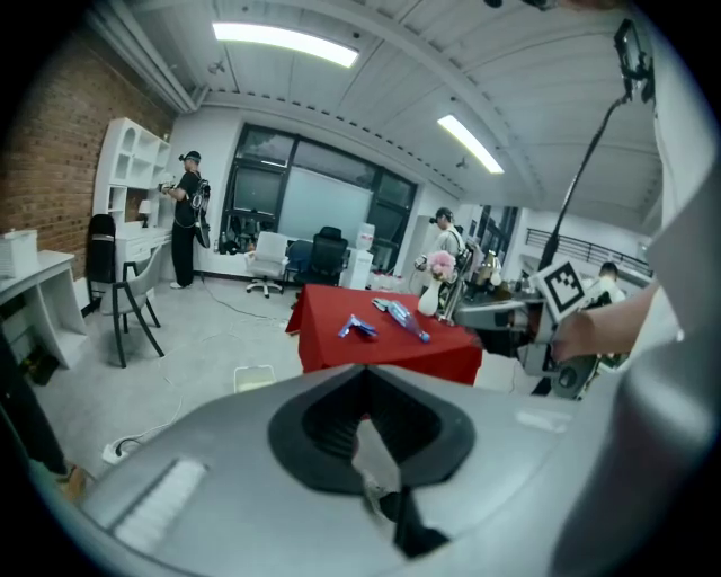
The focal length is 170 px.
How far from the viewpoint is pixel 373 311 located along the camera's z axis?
2.592ft

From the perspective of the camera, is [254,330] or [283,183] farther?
[283,183]

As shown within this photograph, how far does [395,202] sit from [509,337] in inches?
152.61

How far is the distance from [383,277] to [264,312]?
2.280 meters

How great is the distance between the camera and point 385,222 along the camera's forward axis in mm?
3618

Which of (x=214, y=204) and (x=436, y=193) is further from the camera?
(x=436, y=193)

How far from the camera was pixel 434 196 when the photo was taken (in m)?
3.523

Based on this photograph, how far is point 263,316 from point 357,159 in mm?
3203

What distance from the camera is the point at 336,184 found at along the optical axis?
293.4cm

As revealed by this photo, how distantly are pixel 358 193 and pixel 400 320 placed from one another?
3.124 meters

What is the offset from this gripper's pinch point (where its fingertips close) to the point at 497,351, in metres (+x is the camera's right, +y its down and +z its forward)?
(0.206, 0.059, 0.107)

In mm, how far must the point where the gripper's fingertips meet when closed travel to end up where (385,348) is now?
453

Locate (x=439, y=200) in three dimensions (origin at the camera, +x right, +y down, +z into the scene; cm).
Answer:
(184.2, -192.0, 361.6)

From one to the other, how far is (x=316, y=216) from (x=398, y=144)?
2.049 m

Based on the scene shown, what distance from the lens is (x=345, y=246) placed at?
7.837 feet

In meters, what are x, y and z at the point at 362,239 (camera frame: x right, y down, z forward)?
(-0.002, -0.704, 2.845)

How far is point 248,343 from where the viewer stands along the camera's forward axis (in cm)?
132.3

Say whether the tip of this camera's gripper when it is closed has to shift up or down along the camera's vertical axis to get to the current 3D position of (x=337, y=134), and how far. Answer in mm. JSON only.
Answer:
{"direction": "up", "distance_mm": 2437}

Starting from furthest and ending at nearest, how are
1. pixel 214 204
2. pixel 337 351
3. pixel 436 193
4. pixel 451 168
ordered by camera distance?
pixel 436 193 → pixel 451 168 → pixel 214 204 → pixel 337 351

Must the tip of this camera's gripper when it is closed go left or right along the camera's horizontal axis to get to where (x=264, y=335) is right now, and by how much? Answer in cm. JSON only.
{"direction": "left", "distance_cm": 97.4}

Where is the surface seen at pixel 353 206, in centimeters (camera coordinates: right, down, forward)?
(-18.0, -146.5, 320.2)

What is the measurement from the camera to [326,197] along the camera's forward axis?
9.637ft

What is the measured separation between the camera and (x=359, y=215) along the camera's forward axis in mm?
3316

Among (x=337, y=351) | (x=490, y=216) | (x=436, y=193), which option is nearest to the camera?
(x=337, y=351)

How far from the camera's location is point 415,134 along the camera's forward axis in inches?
84.94

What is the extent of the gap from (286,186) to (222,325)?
240.9 centimetres

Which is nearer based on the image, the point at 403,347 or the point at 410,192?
the point at 403,347
